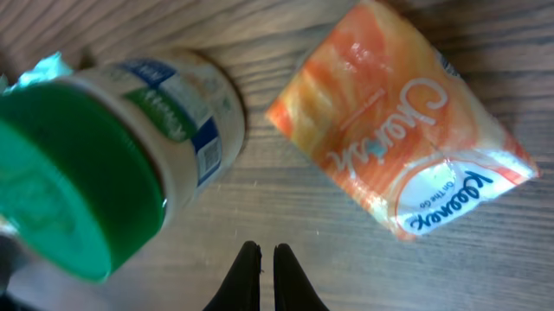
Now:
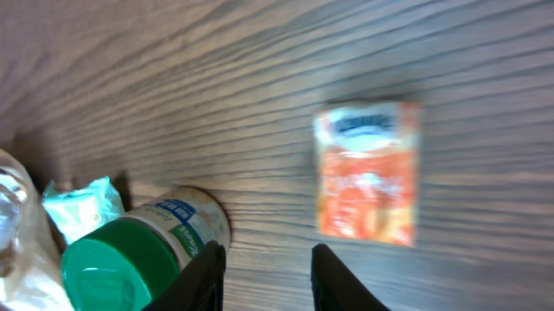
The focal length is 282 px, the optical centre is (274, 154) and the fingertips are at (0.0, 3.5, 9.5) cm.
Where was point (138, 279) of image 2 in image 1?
[53, 170]
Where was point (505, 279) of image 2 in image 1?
out of view
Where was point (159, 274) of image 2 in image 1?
[100, 164]
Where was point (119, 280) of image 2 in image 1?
[40, 180]
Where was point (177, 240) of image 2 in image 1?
[140, 112]
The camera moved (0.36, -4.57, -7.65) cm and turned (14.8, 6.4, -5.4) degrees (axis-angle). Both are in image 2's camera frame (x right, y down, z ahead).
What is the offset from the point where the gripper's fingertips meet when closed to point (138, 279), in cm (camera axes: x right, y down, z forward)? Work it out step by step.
Same point in image 1: (53, 170)
Lens distortion: small
Without the rotation = (53, 170) rotated by (-14.8, -6.4, 5.4) degrees = (-19, 225)
Shift in x = -19 − 138 = -157 px
Pixels from centre = -19 − 274 = -293 px
Depth = (focal length × move right − pixels from centre × move ahead) / shift = (282 × 0.36 − (-293) × (-7.65)) / (-157) = (101.52 − 2241.45) / (-157) = -2139.93 / (-157) = 13.6 cm
Right of the camera = (x − centre x) × depth / focal length = (138 − 274) × 13.6 / 282 = -6.6 cm
Down from the camera = (y − centre y) × depth / focal length = (279 − 154) × 13.6 / 282 = 6.0 cm
Offset = (right, down, depth) − fingertips = (-6.6, 6.0, 13.6) − (0.0, 3.5, 9.5) = (-6.6, 2.5, 4.1) cm
Between the fingers? no
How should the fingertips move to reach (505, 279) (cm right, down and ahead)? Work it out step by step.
Same point in image 1: out of view, so can't triangulate
Depth by eye ≈ 16.0 cm
Right of the camera ≈ 13.3 cm
Down from the camera ≈ 7.2 cm
Offset = (right, down, depth) − fingertips = (13.3, 7.2, 16.0) − (0.0, 3.5, 9.5) = (13.3, 3.7, 6.5) cm
Between the fingers? no
